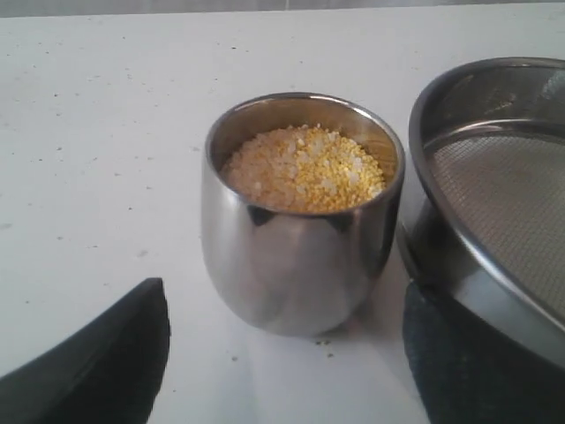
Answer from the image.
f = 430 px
tcp to the small rounded steel cup at (296, 256) along the approach axis, how far
I need it in inches.
Answer:
1.1 inches
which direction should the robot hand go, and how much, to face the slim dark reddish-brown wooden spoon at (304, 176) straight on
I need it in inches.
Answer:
not in frame
How far past the fingertips, in the pointing direction, is the sieve at (494, 194)? I need it in inches.
Answer:
4.4 inches
Does this frame include the yellow-beige grains? (Y/N)
Answer:
Y
